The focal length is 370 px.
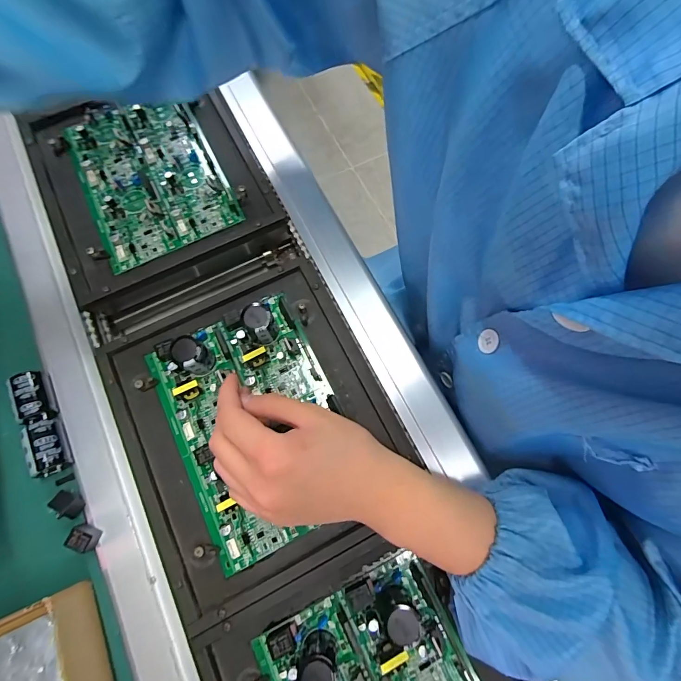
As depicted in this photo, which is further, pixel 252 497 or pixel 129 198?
pixel 129 198

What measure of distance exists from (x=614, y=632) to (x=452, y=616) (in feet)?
0.358

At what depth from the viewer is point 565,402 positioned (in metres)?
0.223

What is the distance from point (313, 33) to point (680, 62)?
0.971 feet

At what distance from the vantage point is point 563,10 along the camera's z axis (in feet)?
0.502

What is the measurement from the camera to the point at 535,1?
168 millimetres

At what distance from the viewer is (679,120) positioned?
12.5 cm

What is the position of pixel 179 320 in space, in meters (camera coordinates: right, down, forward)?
(-0.163, -0.020, 0.378)

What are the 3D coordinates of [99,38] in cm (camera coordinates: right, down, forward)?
(-17.1, -21.4, 26.4)

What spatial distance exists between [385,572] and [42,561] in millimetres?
288

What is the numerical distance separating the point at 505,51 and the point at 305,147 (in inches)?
52.57

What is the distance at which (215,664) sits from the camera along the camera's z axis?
0.973ft

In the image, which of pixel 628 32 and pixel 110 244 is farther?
pixel 110 244

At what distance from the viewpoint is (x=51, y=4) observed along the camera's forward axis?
241 millimetres

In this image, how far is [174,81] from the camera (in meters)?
0.328

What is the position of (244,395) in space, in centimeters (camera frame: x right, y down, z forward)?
(-7.0, 4.0, 27.4)

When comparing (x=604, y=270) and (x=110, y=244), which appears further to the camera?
(x=110, y=244)

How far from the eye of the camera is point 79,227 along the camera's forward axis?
1.495ft

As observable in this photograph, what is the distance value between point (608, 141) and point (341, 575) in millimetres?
341

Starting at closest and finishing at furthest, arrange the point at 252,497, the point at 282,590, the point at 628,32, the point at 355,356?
the point at 628,32, the point at 252,497, the point at 282,590, the point at 355,356

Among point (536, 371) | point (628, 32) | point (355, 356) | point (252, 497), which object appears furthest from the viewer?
point (355, 356)

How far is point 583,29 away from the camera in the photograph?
15.0cm

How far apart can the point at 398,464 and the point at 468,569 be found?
8.3 cm
